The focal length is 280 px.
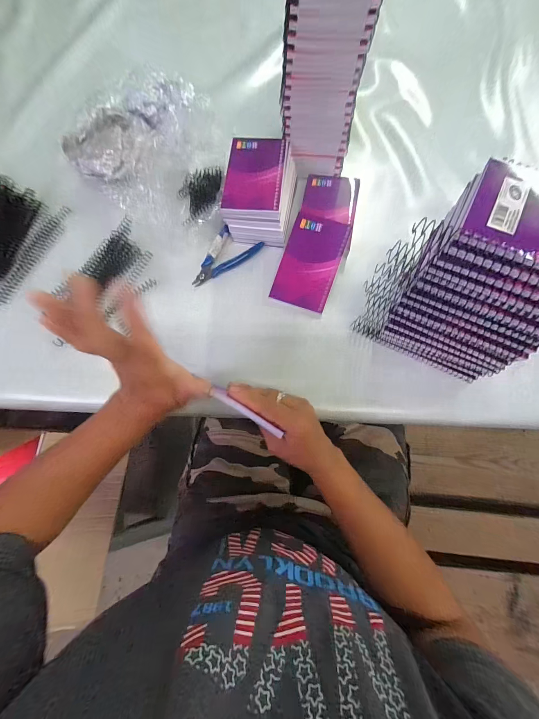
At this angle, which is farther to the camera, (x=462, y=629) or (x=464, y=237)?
(x=462, y=629)

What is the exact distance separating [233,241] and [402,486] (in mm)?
484

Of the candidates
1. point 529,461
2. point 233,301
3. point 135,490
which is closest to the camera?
point 233,301

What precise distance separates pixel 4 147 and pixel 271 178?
1.759 feet

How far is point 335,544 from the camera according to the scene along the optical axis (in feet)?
1.222

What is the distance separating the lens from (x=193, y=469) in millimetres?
468

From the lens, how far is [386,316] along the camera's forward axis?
1.048 ft

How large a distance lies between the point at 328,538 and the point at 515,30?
0.959 metres

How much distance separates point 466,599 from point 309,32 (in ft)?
4.195

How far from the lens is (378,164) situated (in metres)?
0.491

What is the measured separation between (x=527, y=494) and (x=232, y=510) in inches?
39.46

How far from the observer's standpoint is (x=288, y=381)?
1.235 feet

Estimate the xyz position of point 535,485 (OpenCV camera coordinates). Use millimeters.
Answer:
(831, 394, 864)

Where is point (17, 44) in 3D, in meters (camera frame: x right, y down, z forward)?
(-0.532, -0.666, 0.584)

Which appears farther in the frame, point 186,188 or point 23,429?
point 23,429

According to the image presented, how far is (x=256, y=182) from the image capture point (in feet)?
1.251

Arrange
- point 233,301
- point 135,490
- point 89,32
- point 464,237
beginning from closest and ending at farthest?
point 464,237
point 233,301
point 89,32
point 135,490

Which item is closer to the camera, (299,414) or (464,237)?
(464,237)

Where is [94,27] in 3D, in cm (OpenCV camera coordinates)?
(-38.8, -73.7, 61.4)

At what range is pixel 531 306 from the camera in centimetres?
21.5

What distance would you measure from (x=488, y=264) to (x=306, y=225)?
248 millimetres

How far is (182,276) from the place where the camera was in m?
0.412

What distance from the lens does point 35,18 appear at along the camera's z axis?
59.4 centimetres
